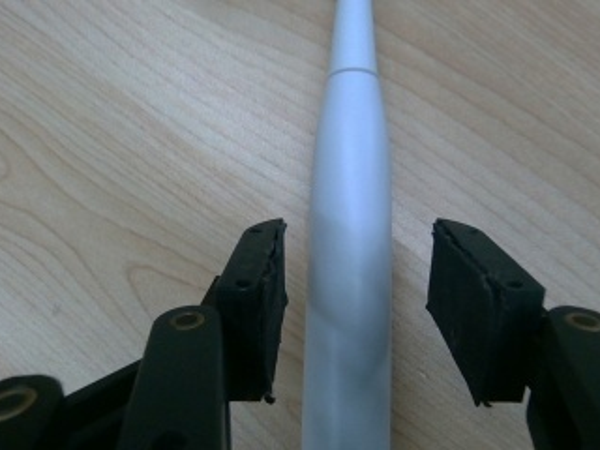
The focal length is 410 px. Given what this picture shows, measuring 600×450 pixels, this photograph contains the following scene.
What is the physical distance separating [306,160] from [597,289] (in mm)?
105

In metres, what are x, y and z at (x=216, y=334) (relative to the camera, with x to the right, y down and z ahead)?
(-0.013, 0.018, 0.066)

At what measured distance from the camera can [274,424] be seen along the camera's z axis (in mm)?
129

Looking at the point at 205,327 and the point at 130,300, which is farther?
the point at 130,300

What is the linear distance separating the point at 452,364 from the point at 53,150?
0.496ft

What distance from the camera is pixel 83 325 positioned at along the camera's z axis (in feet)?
0.446

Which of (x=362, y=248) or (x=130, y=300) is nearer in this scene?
(x=362, y=248)

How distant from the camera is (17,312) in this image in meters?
0.138

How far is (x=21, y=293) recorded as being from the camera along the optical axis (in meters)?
0.138

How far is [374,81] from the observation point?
0.413ft

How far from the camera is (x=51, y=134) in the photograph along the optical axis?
0.143 meters

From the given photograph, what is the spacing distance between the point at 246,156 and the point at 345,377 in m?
0.077

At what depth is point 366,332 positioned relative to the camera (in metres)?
0.109

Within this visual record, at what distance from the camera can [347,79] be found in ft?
0.409

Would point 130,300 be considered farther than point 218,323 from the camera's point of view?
Yes

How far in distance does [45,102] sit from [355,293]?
0.124 meters

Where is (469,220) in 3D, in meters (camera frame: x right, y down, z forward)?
(0.056, -0.002, 0.132)

